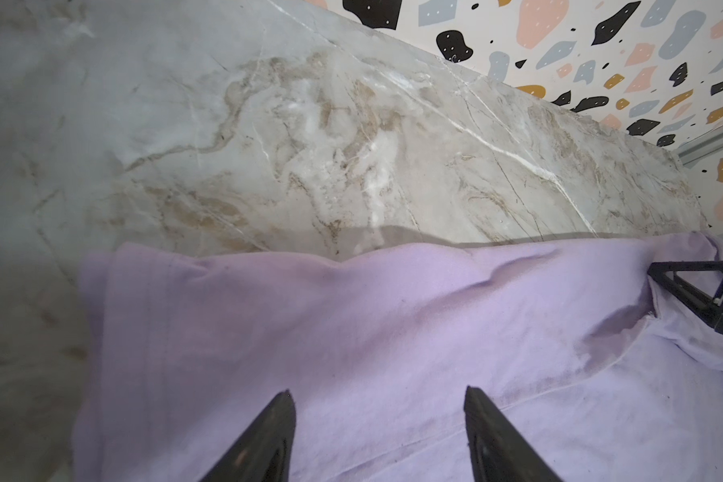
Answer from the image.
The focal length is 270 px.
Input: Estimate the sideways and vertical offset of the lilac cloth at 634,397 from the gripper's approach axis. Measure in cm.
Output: To line the gripper up with the lilac cloth at 634,397 in its own frame, it should move 23.8 cm right and 13.7 cm down.
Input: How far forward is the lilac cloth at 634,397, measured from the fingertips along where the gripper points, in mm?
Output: The forward offset of the lilac cloth at 634,397 from the gripper's fingertips along the gripper's axis is 105 mm.
